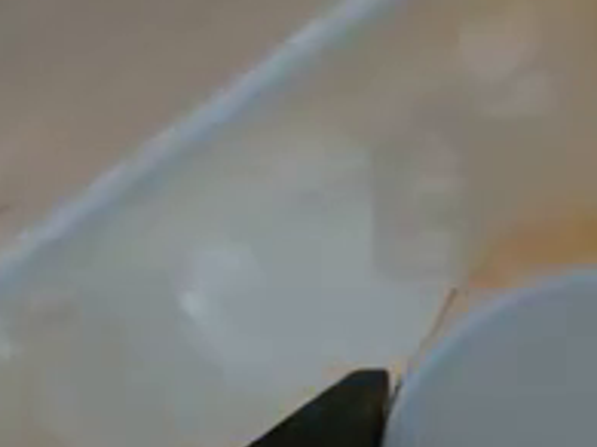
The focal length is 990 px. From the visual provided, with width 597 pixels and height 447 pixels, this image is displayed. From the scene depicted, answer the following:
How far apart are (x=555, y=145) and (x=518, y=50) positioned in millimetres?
18

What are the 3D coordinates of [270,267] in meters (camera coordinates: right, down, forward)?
(-0.004, 0.008, 0.187)

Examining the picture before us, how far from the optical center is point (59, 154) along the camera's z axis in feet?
0.631

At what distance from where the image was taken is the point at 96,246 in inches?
7.69

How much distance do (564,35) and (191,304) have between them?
0.084m

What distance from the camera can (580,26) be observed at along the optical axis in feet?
0.537

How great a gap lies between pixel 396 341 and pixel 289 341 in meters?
0.020

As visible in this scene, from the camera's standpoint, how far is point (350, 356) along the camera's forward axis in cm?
18.7

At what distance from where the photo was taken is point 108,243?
195 millimetres

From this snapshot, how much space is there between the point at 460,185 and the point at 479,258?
1.4 centimetres

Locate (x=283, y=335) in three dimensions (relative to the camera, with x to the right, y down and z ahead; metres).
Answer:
(-0.002, 0.021, 0.189)

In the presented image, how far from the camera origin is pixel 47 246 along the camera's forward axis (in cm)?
19.8

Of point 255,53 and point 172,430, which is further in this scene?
point 172,430

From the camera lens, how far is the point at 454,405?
88 millimetres

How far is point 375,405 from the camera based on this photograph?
98 millimetres

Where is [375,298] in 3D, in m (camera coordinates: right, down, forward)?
(0.014, 0.014, 0.183)

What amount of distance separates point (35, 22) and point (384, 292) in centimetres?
7.6

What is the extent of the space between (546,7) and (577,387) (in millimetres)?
96

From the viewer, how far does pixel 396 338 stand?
0.184 m
